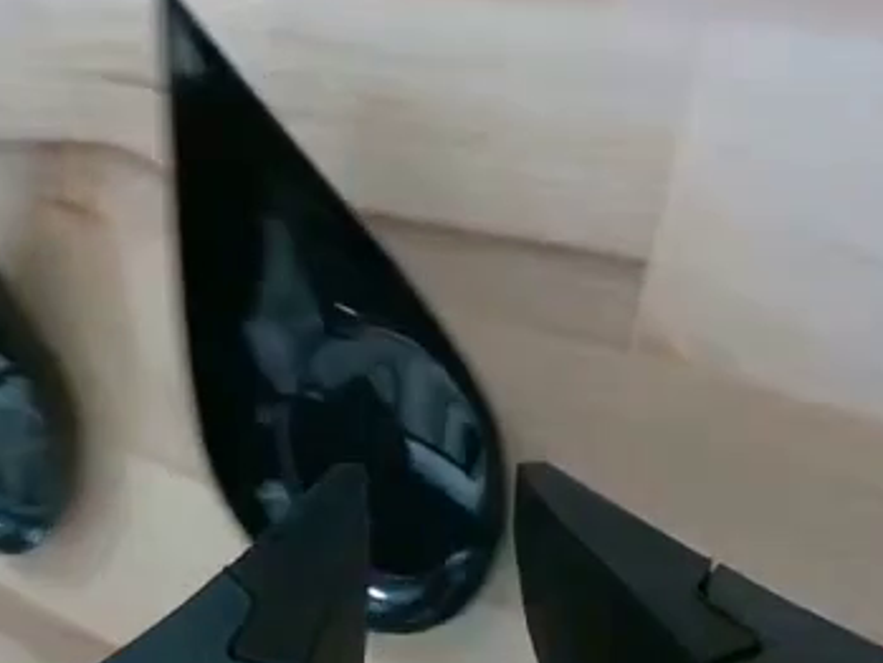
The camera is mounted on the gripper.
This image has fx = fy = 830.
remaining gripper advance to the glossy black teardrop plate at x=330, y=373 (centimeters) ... 1.7
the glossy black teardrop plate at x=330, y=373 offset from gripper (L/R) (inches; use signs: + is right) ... -0.7
